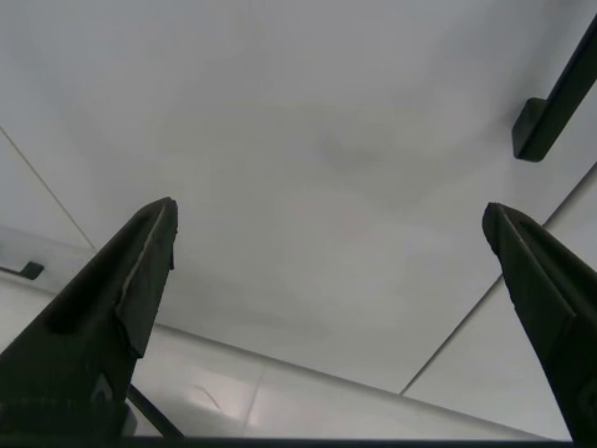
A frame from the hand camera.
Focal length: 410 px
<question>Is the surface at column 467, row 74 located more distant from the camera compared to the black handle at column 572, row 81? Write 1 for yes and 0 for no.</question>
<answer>1</answer>
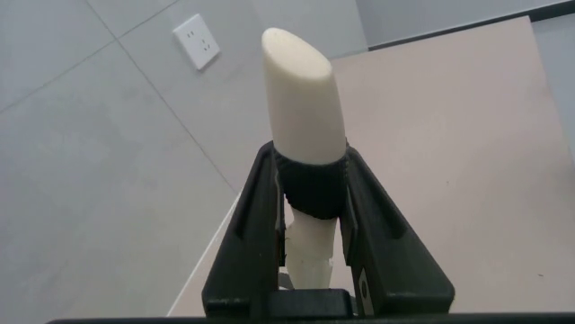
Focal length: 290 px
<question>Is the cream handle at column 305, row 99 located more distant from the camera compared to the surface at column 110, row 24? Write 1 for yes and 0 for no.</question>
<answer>0</answer>
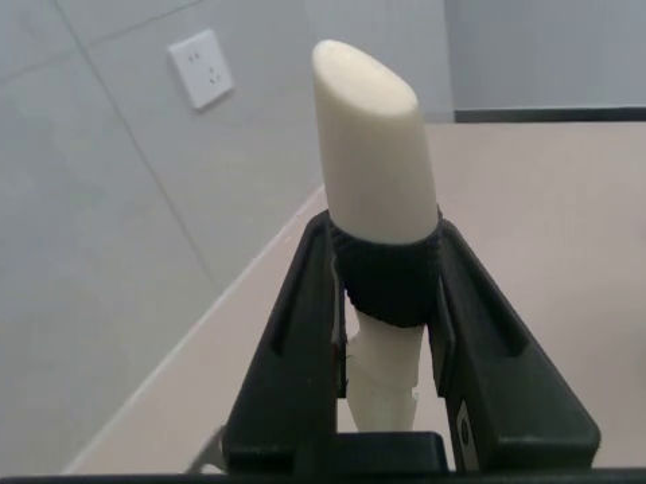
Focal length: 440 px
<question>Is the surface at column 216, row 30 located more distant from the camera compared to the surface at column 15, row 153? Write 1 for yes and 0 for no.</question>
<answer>1</answer>
